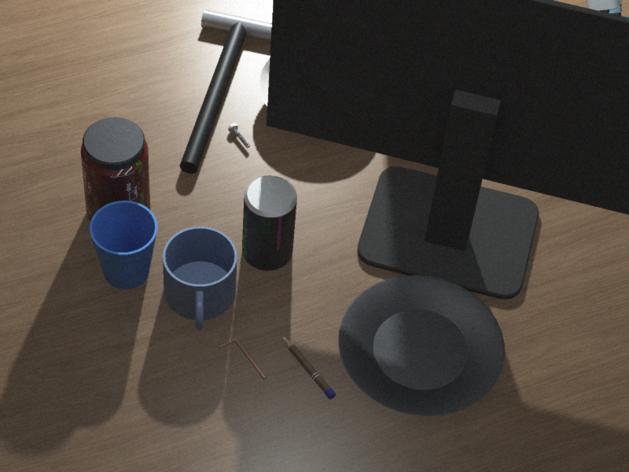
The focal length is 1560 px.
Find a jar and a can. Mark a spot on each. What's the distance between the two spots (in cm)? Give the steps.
Jar: pixel (114, 164), depth ≈ 190.9 cm
Can: pixel (269, 223), depth ≈ 192.6 cm
Offset in the image plane ≈ 20.2 cm
Depth offset = 192.6 − 190.9 = 1.7 cm
Distance = √(offset in the image plane² + depth offset²) = √(20.2² + 1.7²) = 20.3 cm
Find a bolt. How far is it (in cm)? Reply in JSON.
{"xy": [234, 129], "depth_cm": 214.0}
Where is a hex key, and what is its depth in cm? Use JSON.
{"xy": [245, 353], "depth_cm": 193.2}
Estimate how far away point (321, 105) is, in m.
1.931
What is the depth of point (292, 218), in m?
1.943
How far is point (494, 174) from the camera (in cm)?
194.4
